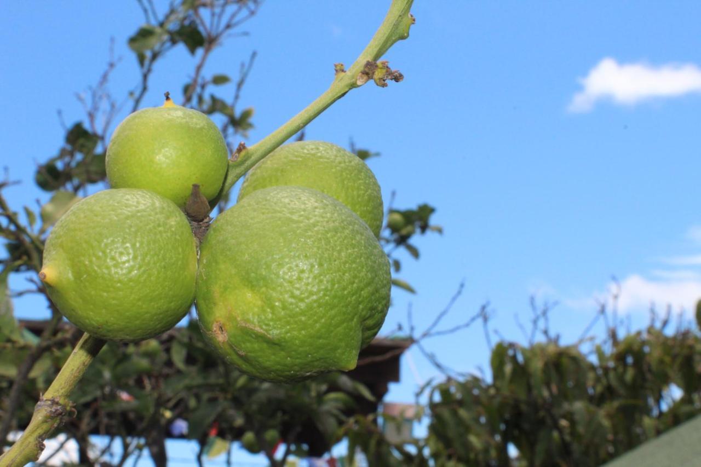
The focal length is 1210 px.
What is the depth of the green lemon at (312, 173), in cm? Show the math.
Edge pixels: (245, 177), (384, 213)
Actual span ≈ 5.5 cm
Span in the image = √((384 − 245)² + (213 − 177)²) = 144 px
Depth = focal length × actual span ÷ span in the image = 1210 × 5.5 ÷ 144 = 46.2 cm
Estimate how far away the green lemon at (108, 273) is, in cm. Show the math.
Edge pixels: (41, 267), (197, 267)
Actual span ≈ 5.3 cm
Span in the image = 197 − 41 = 156 px
Depth = focal length × actual span ÷ span in the image = 1210 × 5.3 ÷ 156 = 41.1 cm
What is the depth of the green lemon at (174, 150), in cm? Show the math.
Edge pixels: (105, 156), (228, 156)
Actual span ≈ 4.4 cm
Span in the image = 228 − 105 = 123 px
Depth = focal length × actual span ÷ span in the image = 1210 × 4.4 ÷ 123 = 43.3 cm
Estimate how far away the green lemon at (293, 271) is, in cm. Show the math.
Edge pixels: (196, 283), (390, 283)
Actual span ≈ 6.6 cm
Span in the image = 390 − 196 = 194 px
Depth = focal length × actual span ÷ span in the image = 1210 × 6.6 ÷ 194 = 41.2 cm
